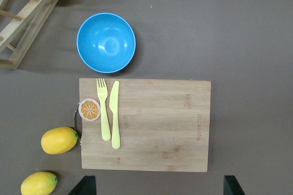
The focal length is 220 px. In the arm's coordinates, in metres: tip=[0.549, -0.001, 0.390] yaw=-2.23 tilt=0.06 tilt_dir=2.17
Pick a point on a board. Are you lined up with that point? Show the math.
Board: pixel (156, 124)
Where the gripper would land: (173, 101)
Error right in the picture ~ -0.042 m
Error up in the picture ~ -0.059 m
Picture right, in the arm's axes = (cos(yaw), sin(yaw)) = (cos(-2.23), sin(-2.23)) = (-0.612, -0.790)
Picture up, in the arm's axes = (-sin(yaw), cos(yaw)) = (0.790, -0.612)
Move = error right * picture right + error up * picture up = -0.042 * (-0.612, -0.790) + (-0.059) * (0.790, -0.612) = (-0.021, 0.069) m
Goal = tip + move = (0.549, -0.001) + (-0.021, 0.069) = (0.528, 0.068) m
Length of the move = sqrt((-0.021)**2 + 0.069**2) = 0.072 m
Lined up (within 0.02 m)? 0.072 >= 0.02, so no
